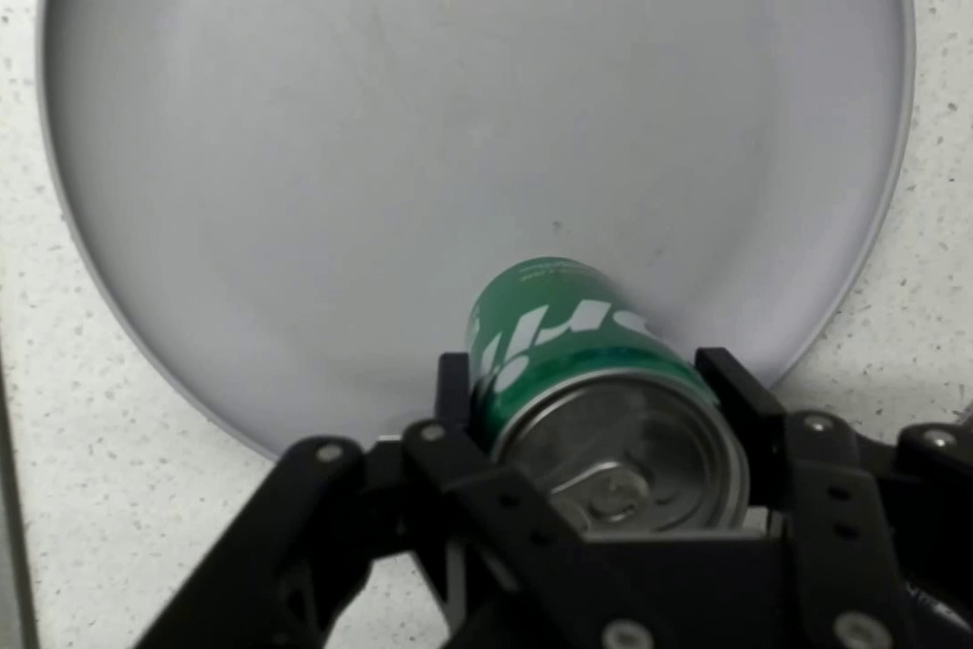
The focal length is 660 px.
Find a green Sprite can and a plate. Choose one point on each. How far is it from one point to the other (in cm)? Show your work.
Green Sprite can: pixel (595, 406), depth ≈ 13.6 cm
Plate: pixel (323, 154), depth ≈ 21.8 cm
Offset in the image plane ≈ 10.3 cm
Depth offset = 21.8 - 13.6 = 8.2 cm
Straight-line distance = sqrt(offset in the image plane^2 + depth offset^2) = sqrt(10.3^2 + 8.2^2) = 13.2 cm
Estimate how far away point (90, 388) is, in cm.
24.0
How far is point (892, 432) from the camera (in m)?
0.24
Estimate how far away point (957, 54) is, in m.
0.22
